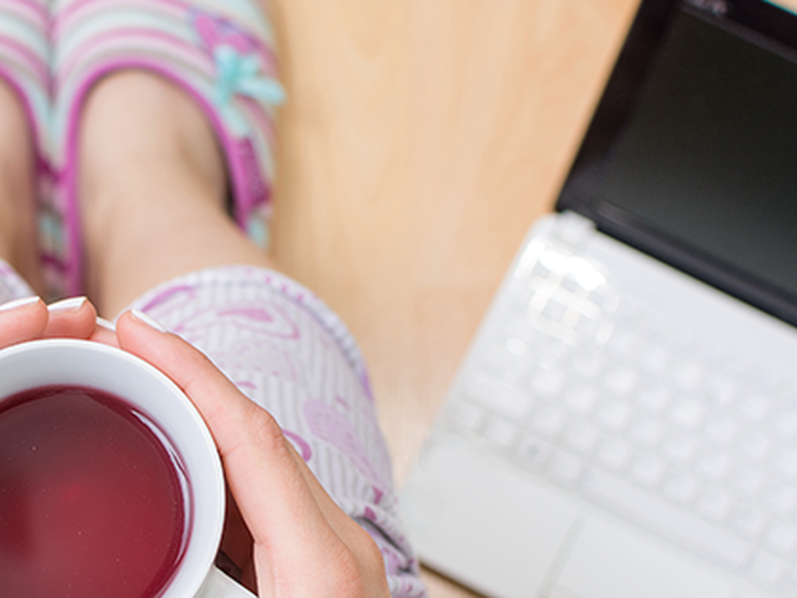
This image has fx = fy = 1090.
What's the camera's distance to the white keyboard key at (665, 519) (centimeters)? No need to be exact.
Depth: 50 cm.
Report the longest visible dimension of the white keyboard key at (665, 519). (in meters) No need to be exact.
Around 0.08 m long.
